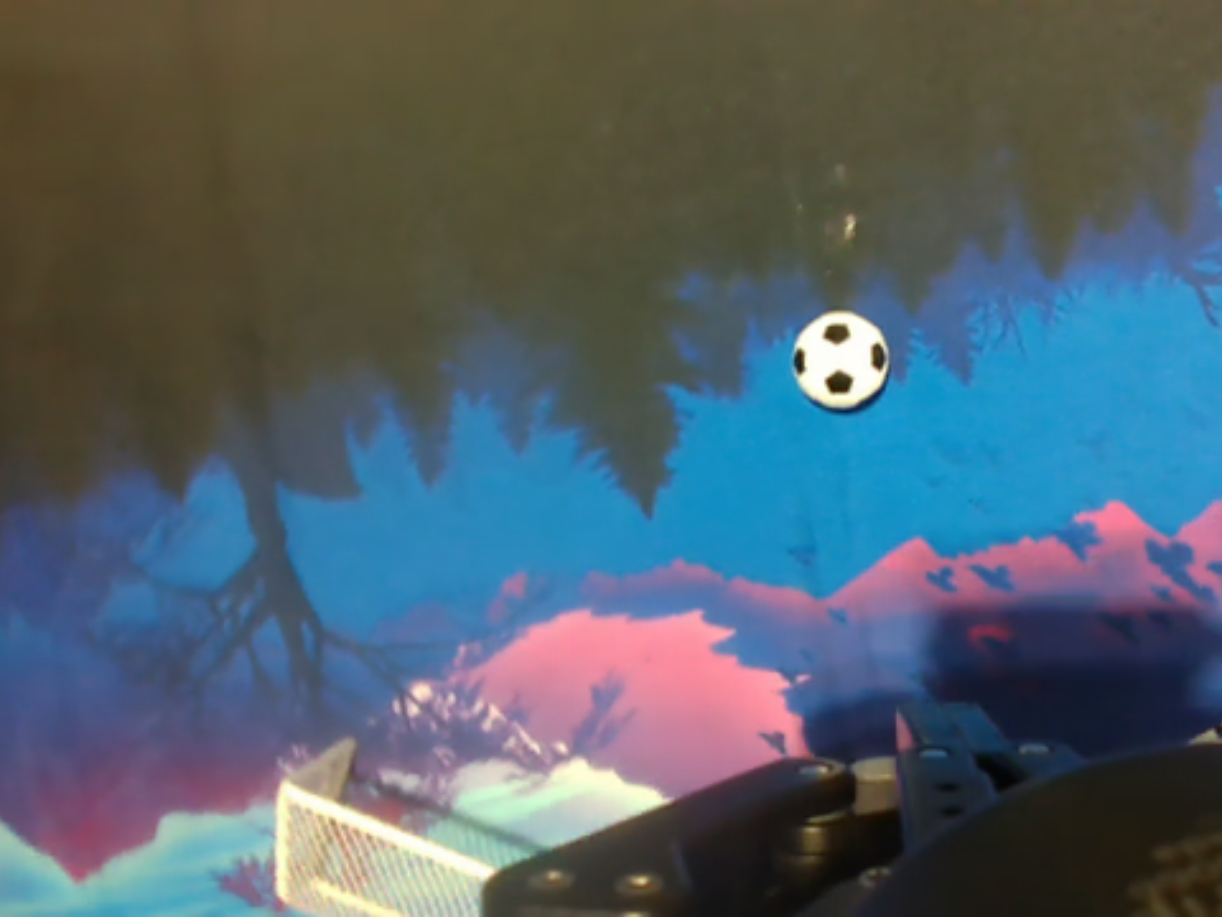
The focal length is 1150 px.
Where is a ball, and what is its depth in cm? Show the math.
Pixel: (838, 360)
Endpoints: (840, 312), (840, 408)
Size in the image = 408 - 312 = 96 px
True size: about 3.5 cm
Distance from the camera = focal length * true size / size in the image = 1150 * 3.5 / 96 = 41.9 cm
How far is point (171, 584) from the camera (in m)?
0.483
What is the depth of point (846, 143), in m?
0.441
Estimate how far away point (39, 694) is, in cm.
49.2
